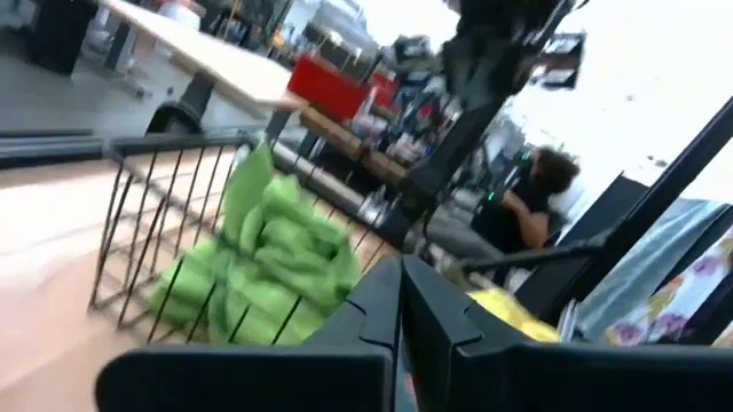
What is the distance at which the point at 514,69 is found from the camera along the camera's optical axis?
35.0 centimetres

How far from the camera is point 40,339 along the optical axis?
23.1 centimetres

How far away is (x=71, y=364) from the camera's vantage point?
228 millimetres

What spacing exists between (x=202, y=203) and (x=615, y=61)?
14.822 feet

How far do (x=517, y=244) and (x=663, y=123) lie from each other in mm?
2797

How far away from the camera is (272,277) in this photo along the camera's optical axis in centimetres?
31.0

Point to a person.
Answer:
[538,196]

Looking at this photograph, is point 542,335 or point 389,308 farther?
point 542,335

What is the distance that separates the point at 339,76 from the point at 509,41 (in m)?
1.840

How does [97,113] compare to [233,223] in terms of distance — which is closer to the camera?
[233,223]

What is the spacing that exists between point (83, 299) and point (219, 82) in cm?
128.1

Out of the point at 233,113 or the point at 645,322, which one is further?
the point at 233,113

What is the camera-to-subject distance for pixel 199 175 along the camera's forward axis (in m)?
0.537

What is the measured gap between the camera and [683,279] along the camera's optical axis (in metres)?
2.354

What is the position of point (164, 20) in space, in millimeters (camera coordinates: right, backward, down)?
(-951, -1707, -880)

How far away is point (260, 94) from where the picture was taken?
4.898 feet

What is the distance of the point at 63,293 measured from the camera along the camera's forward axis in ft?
0.869

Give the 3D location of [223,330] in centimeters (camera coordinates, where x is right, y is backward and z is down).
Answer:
(-11.4, -29.0, 9.5)
